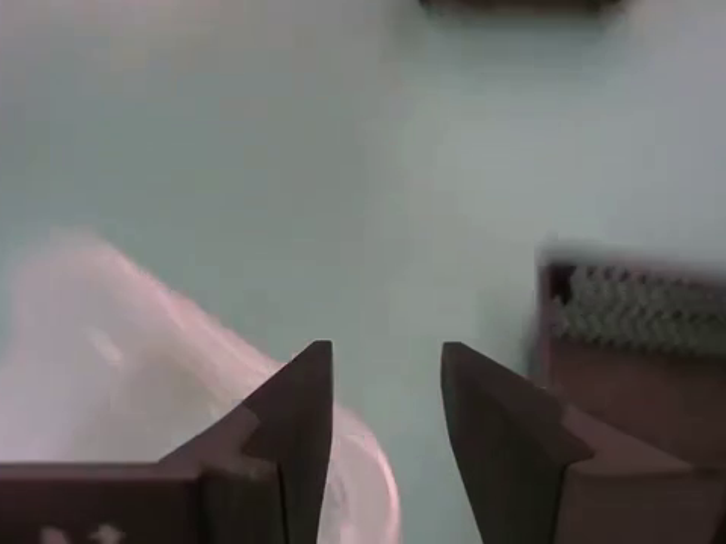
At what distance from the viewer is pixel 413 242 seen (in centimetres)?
24.0

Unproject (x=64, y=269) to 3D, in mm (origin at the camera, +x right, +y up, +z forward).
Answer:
(-142, 1, 227)

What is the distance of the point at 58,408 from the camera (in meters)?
0.201

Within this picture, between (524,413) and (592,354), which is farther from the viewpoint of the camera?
(592,354)

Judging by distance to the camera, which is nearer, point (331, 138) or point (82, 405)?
point (82, 405)

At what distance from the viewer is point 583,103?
28.1cm

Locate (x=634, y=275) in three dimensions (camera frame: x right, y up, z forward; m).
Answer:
(0.099, -0.001, 0.183)

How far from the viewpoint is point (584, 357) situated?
0.214m

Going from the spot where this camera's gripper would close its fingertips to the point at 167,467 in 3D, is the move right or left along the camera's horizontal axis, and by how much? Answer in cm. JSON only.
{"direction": "left", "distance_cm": 2.1}

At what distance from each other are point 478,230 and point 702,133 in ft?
0.475

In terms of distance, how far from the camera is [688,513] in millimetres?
41

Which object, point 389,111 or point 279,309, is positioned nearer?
point 279,309

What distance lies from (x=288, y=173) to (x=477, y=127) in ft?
0.349

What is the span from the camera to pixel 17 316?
217mm

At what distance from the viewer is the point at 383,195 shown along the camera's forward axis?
0.251 m

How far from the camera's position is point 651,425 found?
20.8cm

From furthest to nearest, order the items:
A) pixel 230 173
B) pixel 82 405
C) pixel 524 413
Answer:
pixel 230 173
pixel 82 405
pixel 524 413

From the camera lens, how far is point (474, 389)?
3.37 inches

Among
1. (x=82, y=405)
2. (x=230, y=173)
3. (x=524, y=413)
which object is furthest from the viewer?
(x=230, y=173)

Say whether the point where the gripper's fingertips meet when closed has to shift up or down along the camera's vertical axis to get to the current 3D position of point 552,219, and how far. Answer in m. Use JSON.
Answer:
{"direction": "up", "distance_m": 0.046}

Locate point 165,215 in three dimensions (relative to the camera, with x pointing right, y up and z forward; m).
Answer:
(-0.099, 0.028, 0.241)

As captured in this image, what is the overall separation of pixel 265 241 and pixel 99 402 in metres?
0.102

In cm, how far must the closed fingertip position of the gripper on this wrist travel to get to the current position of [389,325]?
11.3

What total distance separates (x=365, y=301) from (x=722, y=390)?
15.9 centimetres

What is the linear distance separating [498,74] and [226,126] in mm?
159

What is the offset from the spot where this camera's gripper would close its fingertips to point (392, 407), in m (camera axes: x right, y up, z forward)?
(0.006, -0.037, 0.098)

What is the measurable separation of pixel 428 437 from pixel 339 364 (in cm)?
4.8
